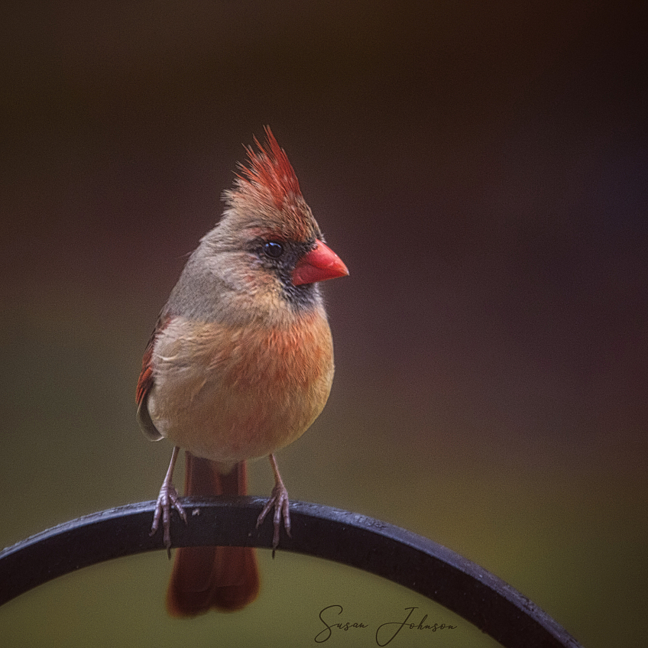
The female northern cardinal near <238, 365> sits 415 mm from the camera.
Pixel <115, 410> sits 503 mm from the camera.
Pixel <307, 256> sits 420 mm from the camera.
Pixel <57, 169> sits 488 mm from the camera.
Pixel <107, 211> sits 493 mm from the camera.
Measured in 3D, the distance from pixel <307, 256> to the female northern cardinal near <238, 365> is 52 mm.
